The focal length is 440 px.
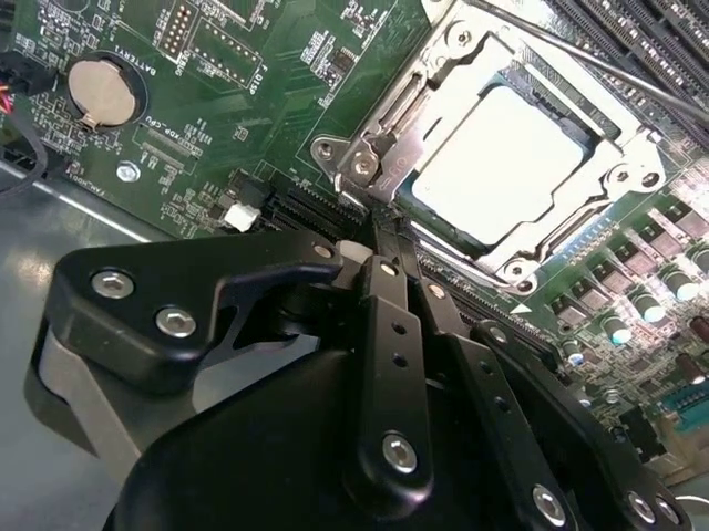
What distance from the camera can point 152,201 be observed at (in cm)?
15.9

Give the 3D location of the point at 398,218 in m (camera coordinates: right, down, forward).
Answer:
(0.016, -0.016, 0.154)

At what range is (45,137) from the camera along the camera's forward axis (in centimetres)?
14.7

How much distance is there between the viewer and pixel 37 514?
0.748ft

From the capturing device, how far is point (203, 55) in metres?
0.131

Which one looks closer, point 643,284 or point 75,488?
point 643,284

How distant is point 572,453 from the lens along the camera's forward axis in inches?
3.58

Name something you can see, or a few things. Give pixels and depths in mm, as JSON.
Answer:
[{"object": "cpu cover", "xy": [620, 166], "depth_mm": 137}]

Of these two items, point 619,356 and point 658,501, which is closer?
point 658,501

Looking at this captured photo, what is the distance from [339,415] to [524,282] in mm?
123

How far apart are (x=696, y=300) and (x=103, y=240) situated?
226mm

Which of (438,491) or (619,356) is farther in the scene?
(619,356)

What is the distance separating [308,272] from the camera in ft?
0.342

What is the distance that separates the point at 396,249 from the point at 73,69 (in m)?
0.110

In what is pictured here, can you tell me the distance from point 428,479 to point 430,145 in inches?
3.98

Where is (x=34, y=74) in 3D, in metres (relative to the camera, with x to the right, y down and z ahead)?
(-0.094, -0.056, 0.129)

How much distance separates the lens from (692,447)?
0.643ft

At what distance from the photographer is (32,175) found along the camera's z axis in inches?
5.30
